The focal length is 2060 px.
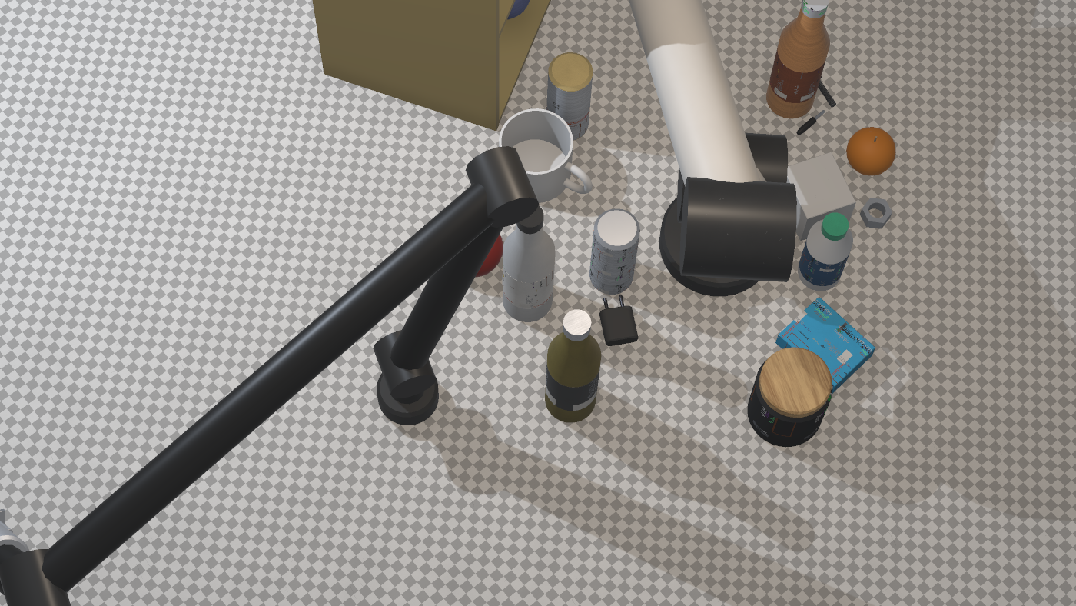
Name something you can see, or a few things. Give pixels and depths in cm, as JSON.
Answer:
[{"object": "nut", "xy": [878, 206], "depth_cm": 251.4}, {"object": "bottle", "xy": [572, 370], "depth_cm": 226.6}]

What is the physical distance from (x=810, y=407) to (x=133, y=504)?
789mm

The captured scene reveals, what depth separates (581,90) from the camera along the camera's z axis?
243.6 centimetres

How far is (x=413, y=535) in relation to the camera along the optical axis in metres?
2.347

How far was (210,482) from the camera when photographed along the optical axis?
93.22 inches

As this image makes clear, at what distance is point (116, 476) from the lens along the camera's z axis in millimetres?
2369

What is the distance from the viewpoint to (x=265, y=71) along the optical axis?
2.583m

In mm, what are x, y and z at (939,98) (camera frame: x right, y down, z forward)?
(504, -257, 2585)

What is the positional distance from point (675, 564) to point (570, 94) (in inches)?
22.22

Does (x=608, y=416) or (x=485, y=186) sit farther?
(x=608, y=416)

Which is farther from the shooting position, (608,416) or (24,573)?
(608,416)

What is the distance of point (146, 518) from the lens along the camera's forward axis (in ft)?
6.285

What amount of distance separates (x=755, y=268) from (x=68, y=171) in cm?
88.3

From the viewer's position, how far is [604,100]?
257.5cm

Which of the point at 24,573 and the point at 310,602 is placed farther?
the point at 310,602

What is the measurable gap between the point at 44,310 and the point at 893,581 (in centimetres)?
104.2

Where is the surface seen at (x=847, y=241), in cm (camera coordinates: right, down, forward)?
(35.9, -7.2, 238.7)

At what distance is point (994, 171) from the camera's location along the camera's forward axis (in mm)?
2545
